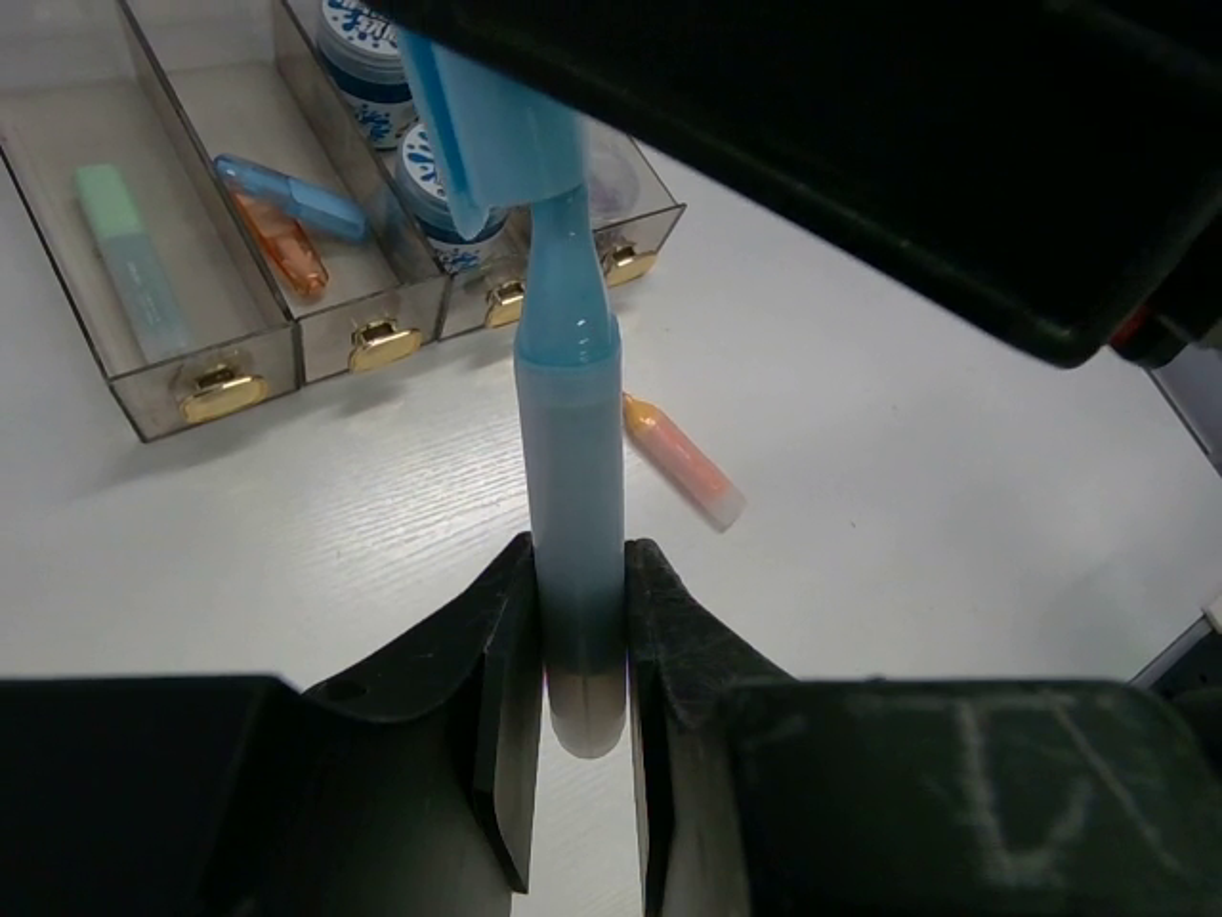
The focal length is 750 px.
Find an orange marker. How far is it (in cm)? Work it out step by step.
Location: (281, 237)
Edge pixels: (257, 201), (318, 293)
Size in the image = sqrt((318 - 257)**2 + (293 - 201)**2) = 110 px
Actual size ~ 5.6 cm
Depth = focal length * actual size / size in the image = 750 * 5.6 / 110 = 38.2 cm
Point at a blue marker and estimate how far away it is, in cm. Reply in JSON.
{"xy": [312, 205], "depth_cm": 40.2}
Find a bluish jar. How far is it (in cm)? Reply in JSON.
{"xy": [358, 46], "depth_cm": 40.3}
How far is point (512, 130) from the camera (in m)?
0.082
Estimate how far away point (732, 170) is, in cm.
7.1
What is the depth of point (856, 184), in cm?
6.8
